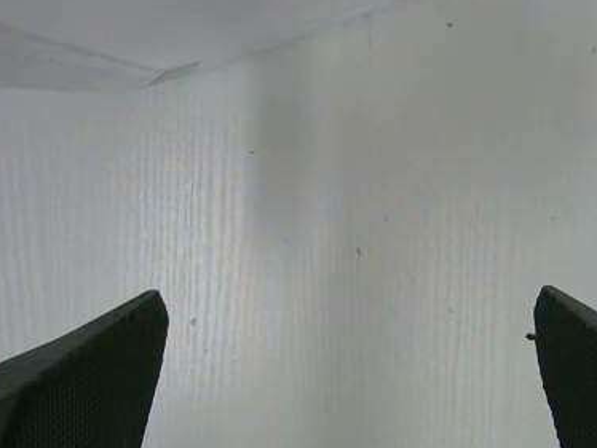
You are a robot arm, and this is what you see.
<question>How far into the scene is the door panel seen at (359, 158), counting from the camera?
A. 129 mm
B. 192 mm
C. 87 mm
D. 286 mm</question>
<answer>D</answer>
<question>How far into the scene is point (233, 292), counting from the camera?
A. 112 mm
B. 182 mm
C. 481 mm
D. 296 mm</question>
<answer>D</answer>
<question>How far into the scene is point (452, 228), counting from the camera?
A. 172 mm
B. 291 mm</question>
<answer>B</answer>
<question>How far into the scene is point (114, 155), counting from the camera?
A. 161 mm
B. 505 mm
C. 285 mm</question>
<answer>C</answer>
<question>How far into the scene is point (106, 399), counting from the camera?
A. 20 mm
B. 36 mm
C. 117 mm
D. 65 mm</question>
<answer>C</answer>
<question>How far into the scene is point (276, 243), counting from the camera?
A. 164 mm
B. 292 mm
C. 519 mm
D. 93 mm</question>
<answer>B</answer>
